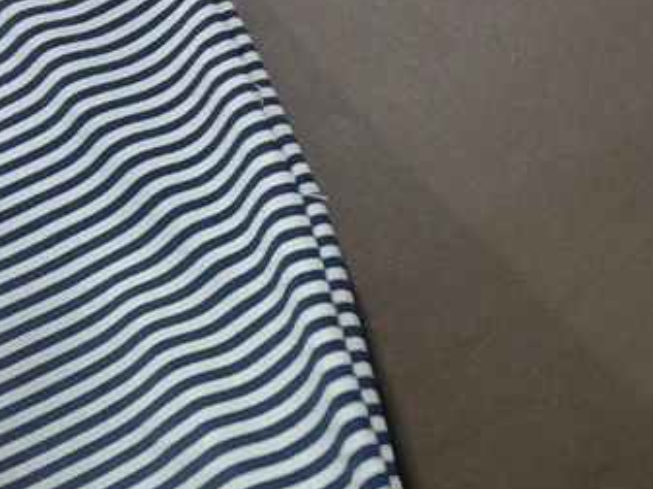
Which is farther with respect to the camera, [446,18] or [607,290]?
[446,18]

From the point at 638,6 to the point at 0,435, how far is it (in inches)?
7.89

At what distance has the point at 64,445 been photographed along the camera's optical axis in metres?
0.231

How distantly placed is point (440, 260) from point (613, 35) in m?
0.075

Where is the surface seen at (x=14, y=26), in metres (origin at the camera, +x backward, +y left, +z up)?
(-0.262, 0.088, 0.062)

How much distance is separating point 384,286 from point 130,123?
3.22 inches

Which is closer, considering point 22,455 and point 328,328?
point 328,328

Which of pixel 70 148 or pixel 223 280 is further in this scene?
pixel 70 148

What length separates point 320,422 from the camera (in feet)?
0.682

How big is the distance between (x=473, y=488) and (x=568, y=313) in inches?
1.93

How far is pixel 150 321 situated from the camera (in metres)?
0.233

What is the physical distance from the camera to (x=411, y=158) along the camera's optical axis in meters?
0.237

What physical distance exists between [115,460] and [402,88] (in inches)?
4.79

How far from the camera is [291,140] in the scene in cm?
23.1

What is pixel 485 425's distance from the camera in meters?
0.218

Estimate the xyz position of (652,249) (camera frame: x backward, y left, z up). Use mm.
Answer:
(-219, -81, -1)

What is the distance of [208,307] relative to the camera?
228 mm

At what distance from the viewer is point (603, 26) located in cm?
23.5

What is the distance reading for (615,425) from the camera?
212mm

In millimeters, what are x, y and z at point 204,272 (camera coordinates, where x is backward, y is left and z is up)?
(-231, 31, -7)

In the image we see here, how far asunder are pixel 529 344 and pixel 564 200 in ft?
0.125
